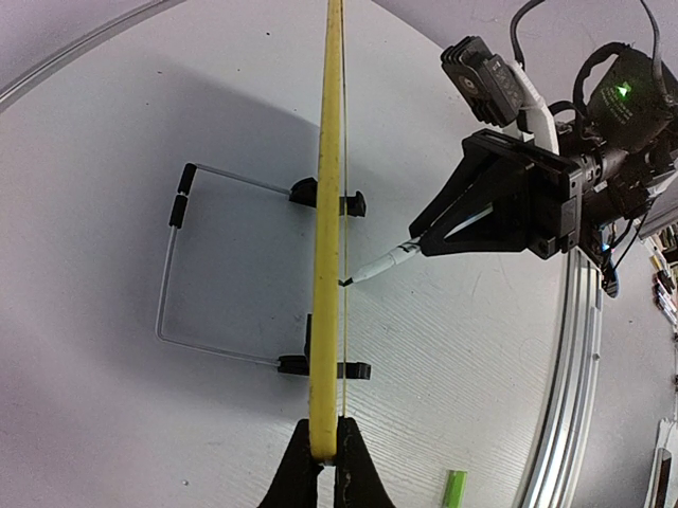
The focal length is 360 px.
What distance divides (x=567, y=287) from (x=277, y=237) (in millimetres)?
434

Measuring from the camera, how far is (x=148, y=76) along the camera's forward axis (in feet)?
1.097

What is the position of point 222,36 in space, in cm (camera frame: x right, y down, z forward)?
(-14.0, -27.6, 40.2)

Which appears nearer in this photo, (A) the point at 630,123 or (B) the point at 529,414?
(A) the point at 630,123

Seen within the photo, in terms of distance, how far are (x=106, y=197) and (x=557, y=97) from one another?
2.557ft

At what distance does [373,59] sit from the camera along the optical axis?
0.496m

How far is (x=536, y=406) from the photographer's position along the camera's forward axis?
13.88 inches

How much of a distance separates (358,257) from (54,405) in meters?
0.292

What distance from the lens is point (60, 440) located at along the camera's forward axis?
0.184 m

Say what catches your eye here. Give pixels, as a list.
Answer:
- wire stand [171,254]

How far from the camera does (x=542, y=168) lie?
199 mm

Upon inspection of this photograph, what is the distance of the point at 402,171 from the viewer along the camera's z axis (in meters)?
0.413

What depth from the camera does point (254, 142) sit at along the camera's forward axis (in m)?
0.350

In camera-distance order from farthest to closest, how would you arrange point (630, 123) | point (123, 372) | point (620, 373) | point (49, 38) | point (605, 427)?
point (620, 373) > point (605, 427) > point (49, 38) > point (123, 372) > point (630, 123)

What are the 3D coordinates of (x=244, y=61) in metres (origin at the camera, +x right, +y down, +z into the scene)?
(-0.105, -0.228, 0.394)

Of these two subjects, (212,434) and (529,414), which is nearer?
(212,434)

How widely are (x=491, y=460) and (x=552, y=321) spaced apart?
0.216m

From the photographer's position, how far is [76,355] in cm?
21.4
